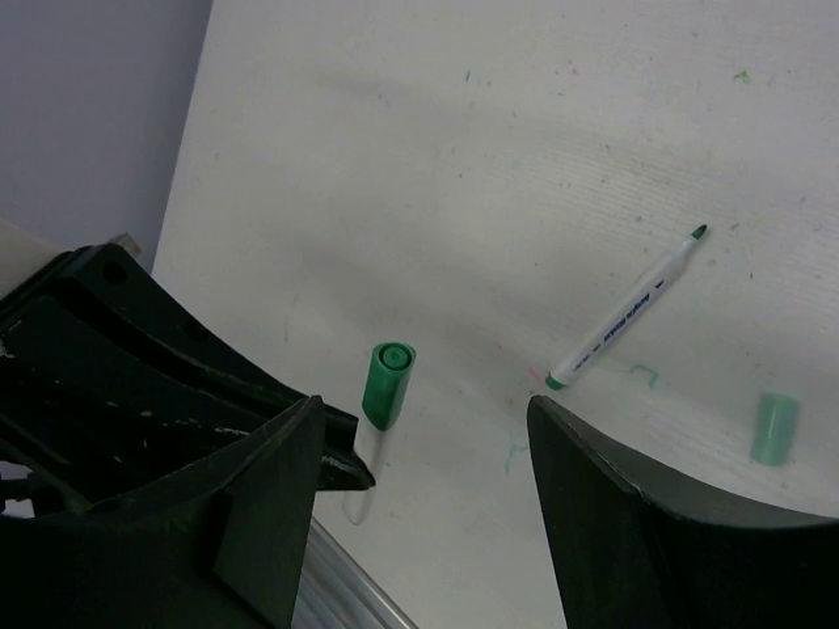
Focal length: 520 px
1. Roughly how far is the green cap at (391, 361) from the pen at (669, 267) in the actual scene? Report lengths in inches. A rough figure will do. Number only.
7
